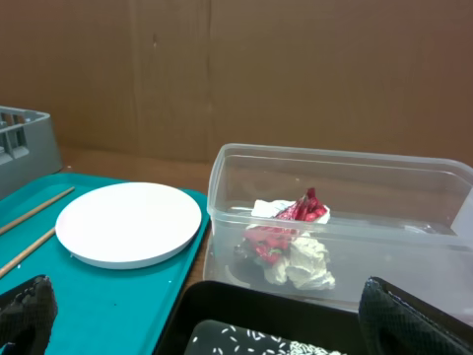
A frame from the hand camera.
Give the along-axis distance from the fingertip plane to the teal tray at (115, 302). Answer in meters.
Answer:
0.165 meters.
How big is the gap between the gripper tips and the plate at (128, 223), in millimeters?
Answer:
356 millimeters.
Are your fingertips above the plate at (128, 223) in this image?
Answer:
No.
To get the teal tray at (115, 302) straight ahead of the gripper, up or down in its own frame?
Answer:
Down.
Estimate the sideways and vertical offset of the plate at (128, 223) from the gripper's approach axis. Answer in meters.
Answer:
Left by 0.107 meters, down by 0.167 meters.
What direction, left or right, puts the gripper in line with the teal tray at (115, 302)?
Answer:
Left.
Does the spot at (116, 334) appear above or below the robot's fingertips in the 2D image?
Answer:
Below.
